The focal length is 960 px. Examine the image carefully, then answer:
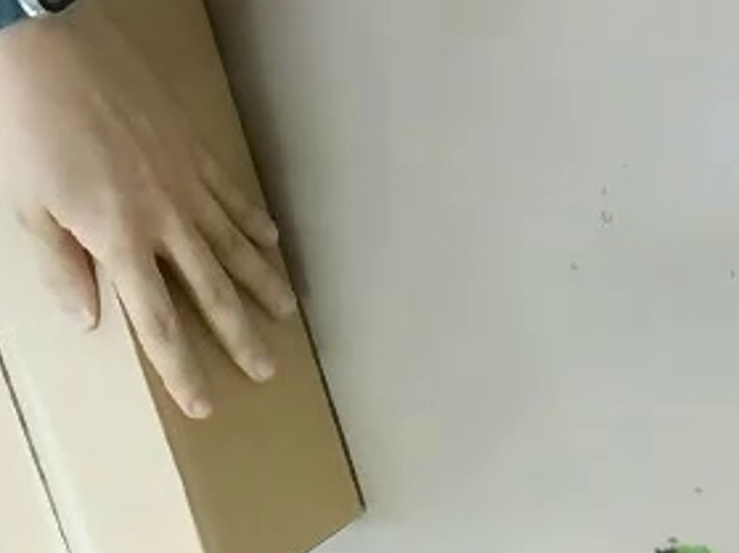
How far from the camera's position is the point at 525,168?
373 mm

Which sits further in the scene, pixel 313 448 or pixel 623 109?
pixel 313 448

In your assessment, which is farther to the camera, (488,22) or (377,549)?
(377,549)

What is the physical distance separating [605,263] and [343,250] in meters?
0.134

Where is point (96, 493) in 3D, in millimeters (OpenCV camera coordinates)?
(-137, 109, 461)

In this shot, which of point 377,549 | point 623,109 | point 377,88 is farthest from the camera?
point 377,549

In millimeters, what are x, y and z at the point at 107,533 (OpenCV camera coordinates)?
(-134, 130, 466)

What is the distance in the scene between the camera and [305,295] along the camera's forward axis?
0.471m

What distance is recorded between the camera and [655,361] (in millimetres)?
358

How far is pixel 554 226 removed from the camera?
0.372 m

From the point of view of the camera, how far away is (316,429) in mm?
472

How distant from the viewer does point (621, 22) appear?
1.084 feet

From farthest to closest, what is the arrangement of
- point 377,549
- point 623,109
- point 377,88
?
1. point 377,549
2. point 377,88
3. point 623,109

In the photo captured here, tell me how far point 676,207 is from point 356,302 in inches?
6.61

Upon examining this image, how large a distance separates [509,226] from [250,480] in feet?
0.553

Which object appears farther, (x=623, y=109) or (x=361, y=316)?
(x=361, y=316)

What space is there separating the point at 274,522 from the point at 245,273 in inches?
4.74

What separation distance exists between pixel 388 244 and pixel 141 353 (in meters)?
0.119

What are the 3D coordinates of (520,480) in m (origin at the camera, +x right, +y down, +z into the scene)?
(0.067, 0.090, 0.416)

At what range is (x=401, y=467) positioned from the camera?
1.516 feet

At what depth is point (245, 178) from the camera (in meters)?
0.461

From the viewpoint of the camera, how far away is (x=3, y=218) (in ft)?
1.463

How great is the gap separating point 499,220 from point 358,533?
20.2 centimetres
